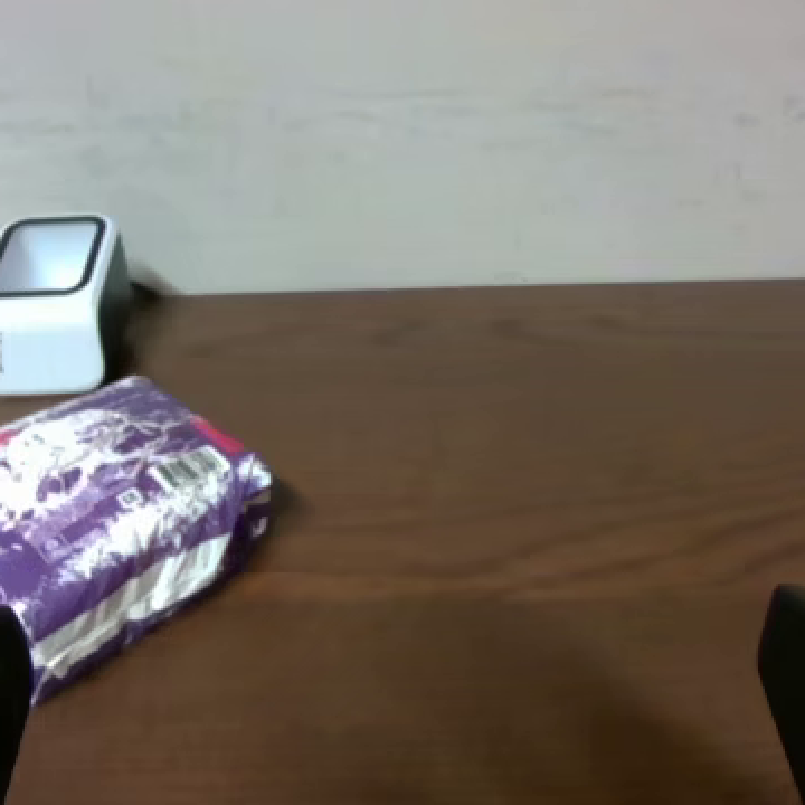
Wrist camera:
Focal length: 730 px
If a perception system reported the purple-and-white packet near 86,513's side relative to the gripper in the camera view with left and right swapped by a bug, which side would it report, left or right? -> Right
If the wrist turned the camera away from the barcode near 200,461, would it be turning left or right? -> Right
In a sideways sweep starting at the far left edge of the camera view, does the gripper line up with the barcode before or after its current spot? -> Before
